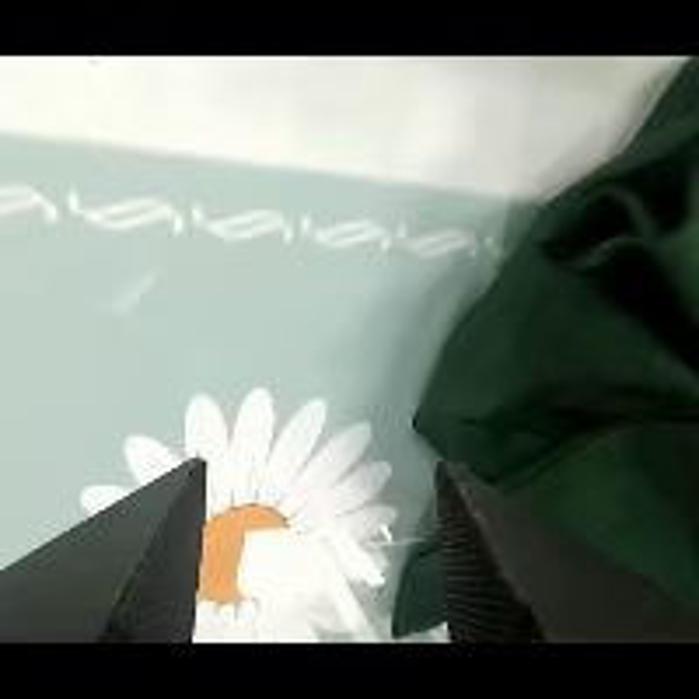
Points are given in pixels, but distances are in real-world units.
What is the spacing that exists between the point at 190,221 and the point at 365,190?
0.186ft

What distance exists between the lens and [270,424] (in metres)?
0.269

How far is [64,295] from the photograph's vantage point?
0.757ft

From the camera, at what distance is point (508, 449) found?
28.8cm

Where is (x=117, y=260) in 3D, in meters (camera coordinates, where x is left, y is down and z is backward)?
(0.065, -0.025, -0.235)

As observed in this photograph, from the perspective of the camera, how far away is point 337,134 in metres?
0.255

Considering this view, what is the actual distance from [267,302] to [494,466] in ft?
0.324

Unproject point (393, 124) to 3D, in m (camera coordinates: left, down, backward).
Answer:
(-0.014, -0.070, -0.262)

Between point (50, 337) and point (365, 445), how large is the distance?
0.364ft

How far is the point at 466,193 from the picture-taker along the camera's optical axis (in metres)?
0.280

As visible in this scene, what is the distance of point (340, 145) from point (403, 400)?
8.9 cm

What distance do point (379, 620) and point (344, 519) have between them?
0.159 feet

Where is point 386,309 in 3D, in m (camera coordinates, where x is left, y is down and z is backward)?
(-0.012, -0.013, -0.277)

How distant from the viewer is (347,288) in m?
0.269

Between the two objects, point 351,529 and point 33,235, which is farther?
point 351,529

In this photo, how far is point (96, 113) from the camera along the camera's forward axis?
0.735 feet

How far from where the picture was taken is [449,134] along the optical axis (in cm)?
27.2

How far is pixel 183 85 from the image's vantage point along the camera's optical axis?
0.761ft

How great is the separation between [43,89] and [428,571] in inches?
7.96
